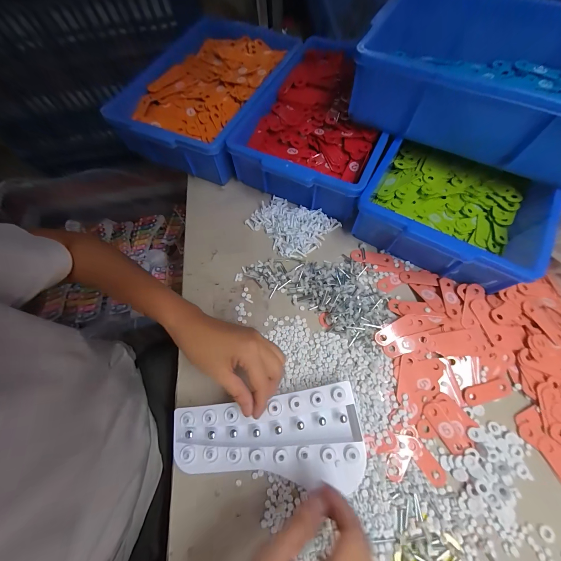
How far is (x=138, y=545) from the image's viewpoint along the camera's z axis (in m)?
0.353

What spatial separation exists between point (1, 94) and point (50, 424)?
3.601 ft

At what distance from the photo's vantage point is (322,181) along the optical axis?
36.7cm

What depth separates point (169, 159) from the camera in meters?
0.456

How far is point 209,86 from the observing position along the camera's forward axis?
480mm

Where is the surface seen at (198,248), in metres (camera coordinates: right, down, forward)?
(-0.146, -0.058, 0.433)

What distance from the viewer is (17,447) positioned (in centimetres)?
20.8

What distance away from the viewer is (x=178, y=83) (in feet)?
1.524

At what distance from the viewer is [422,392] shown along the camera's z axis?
328mm

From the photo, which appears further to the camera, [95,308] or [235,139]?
[95,308]

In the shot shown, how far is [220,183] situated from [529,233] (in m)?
0.508

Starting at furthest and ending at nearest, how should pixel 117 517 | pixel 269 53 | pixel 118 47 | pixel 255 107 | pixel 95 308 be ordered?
pixel 95 308 → pixel 118 47 → pixel 269 53 → pixel 255 107 → pixel 117 517

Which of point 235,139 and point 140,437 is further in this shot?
point 235,139

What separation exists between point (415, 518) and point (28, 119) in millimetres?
1421

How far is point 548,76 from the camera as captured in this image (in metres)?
0.380

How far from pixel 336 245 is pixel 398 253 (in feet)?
0.340

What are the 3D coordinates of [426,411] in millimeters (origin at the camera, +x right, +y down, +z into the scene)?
(193, 174, 320)

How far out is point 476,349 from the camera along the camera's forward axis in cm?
33.9

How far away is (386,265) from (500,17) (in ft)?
1.407

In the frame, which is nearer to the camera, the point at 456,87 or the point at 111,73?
the point at 456,87

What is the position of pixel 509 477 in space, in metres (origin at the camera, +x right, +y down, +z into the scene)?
(0.272, 0.233, 0.287)

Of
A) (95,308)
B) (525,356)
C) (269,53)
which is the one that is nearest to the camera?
(525,356)

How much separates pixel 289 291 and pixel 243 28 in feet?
1.757
